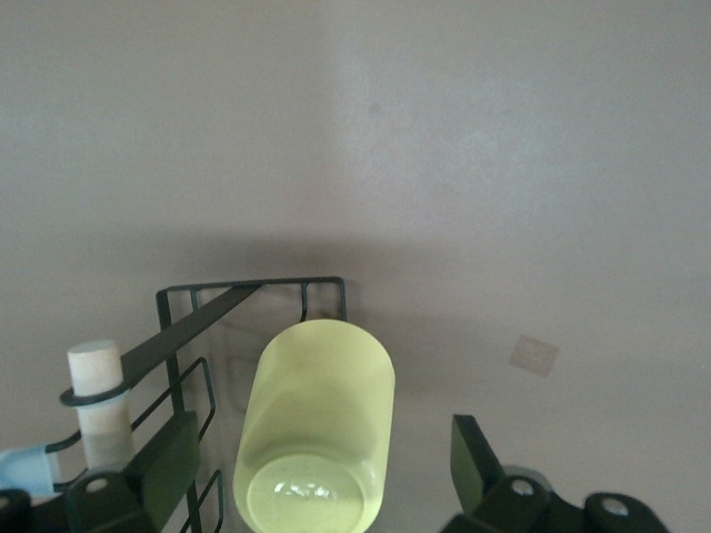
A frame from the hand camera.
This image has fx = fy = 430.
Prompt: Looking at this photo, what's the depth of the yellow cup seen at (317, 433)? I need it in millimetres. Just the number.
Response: 164

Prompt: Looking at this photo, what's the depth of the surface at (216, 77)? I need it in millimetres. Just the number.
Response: 282

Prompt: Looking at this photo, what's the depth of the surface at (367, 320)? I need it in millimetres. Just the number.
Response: 304

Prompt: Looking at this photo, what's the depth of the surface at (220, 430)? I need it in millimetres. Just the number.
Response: 325

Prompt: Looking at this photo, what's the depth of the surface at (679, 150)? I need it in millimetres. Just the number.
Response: 274

